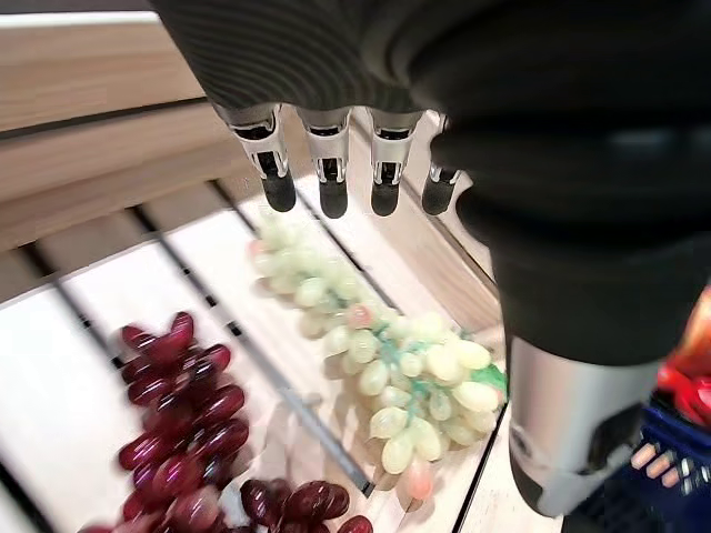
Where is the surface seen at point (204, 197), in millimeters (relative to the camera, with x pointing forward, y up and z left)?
(330, 86, 148)

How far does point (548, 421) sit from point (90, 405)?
271mm

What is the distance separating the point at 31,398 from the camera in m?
0.216

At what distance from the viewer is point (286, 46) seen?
6.8 cm

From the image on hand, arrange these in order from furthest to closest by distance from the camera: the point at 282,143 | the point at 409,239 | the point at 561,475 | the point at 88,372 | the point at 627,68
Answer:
the point at 409,239 → the point at 88,372 → the point at 282,143 → the point at 561,475 → the point at 627,68

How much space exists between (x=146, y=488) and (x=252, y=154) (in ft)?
0.657

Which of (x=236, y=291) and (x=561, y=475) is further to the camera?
(x=236, y=291)

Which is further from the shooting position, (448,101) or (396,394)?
(396,394)

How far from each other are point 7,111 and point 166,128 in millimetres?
105

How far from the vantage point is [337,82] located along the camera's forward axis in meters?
0.077

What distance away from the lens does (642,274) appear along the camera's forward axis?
0.158 ft

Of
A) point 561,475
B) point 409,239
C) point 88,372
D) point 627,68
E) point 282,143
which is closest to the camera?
point 627,68

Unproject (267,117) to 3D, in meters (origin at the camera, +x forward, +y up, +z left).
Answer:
(0.118, 0.058, 0.032)

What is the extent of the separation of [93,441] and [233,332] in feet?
0.363

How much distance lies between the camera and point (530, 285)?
59 mm

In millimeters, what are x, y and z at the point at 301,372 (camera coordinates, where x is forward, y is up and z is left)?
(303, -73, 53)

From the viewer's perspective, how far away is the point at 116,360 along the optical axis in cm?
24.6

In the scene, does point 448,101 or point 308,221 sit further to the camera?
point 308,221

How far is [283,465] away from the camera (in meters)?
0.268

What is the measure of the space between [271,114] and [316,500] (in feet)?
0.725

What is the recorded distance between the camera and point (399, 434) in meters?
0.279

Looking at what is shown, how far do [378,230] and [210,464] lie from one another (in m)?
0.299

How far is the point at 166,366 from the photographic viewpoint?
0.808ft
